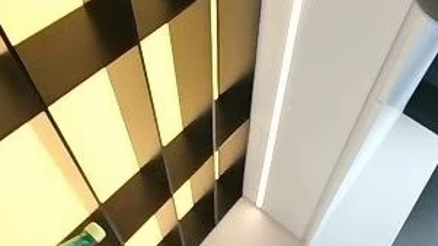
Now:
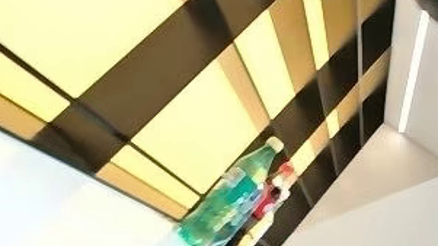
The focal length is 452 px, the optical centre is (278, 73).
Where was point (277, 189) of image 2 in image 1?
out of view
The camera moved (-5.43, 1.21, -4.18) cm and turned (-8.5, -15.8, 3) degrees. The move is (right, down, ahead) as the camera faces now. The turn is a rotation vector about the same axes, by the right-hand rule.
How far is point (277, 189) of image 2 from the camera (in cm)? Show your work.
Same point in image 1: out of view, so can't triangulate
Estimated depth ≈ 87.3 cm
